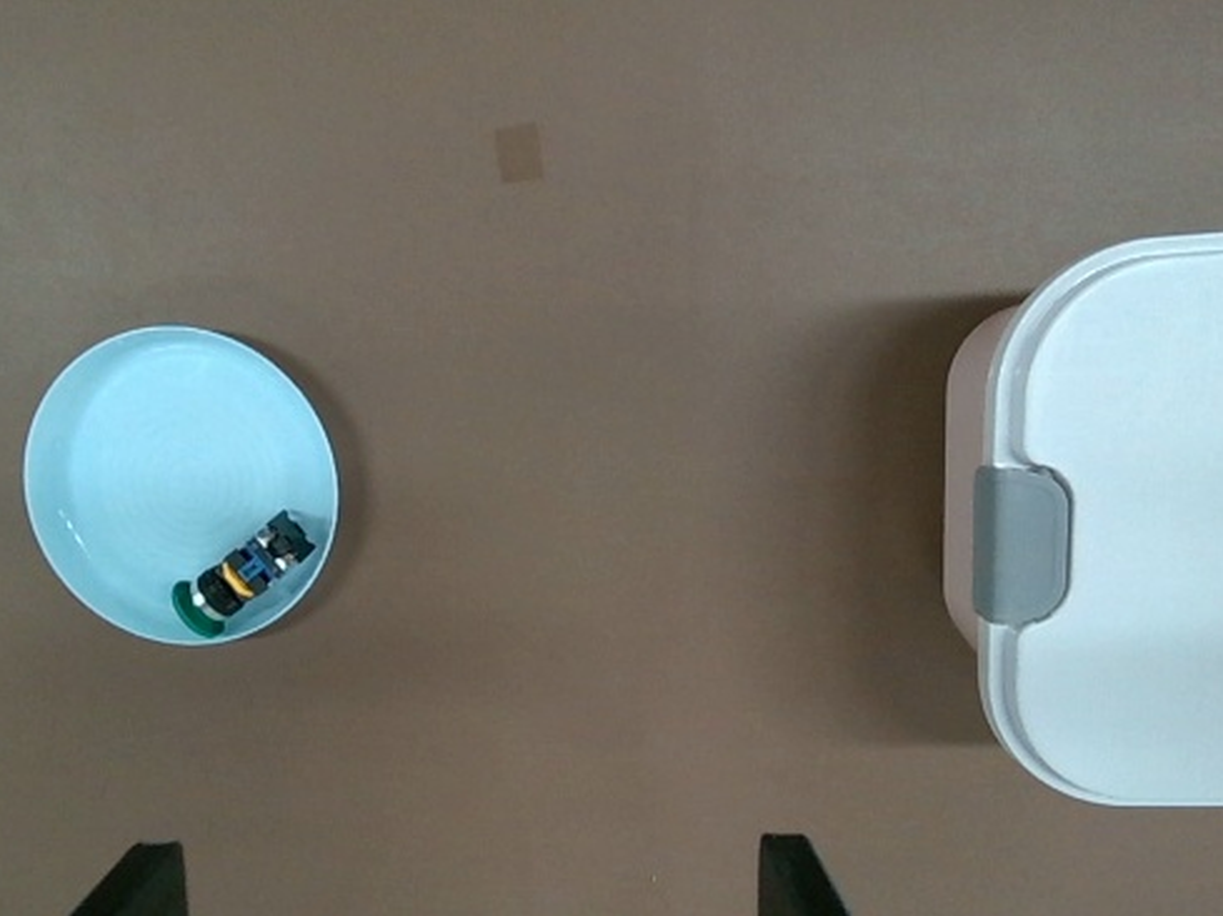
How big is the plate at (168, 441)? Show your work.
Actual size ≈ 18.4 cm
Edges: (180, 326), (180, 644)
Apparent size = 644 − 326 = 318 px
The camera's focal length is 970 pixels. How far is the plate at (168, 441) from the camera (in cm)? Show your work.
Depth = focal length × actual size / apparent size = 970 × 18.4 / 318 = 56.1 cm
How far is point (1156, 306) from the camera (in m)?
0.369
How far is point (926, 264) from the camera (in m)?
0.518
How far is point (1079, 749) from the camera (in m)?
0.402
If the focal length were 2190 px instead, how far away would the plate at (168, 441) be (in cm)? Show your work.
Depth = focal length × actual size / apparent size = 2190 × 18.4 / 318 = 126.7 cm
